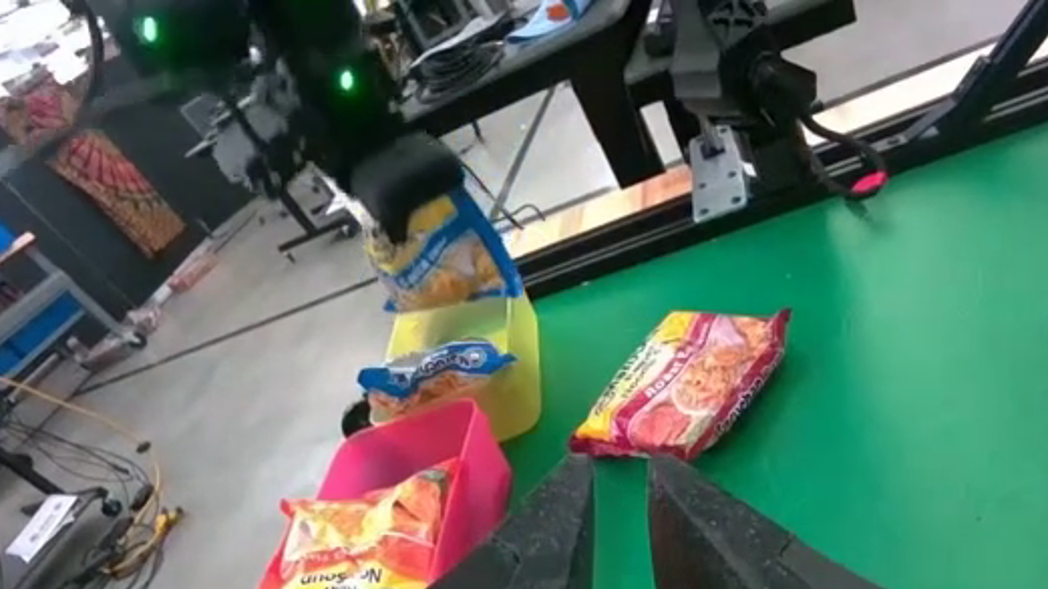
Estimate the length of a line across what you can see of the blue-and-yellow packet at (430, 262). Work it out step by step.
True size: about 10.6 cm
Edge pixels: (381, 280), (500, 237)
Size in the image = sqrt((500 - 381)^2 + (280 - 237)^2) = 127 px
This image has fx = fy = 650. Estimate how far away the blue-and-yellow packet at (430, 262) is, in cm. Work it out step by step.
Depth = focal length * true size / size in the image = 650 * 10.6 / 127 = 54.3 cm
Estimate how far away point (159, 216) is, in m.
4.841
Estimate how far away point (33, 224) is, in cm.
416.3
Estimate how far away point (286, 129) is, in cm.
38.4
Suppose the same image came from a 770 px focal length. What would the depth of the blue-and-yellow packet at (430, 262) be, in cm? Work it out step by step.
Depth = focal length * true size / size in the image = 770 * 10.6 / 127 = 64.3 cm
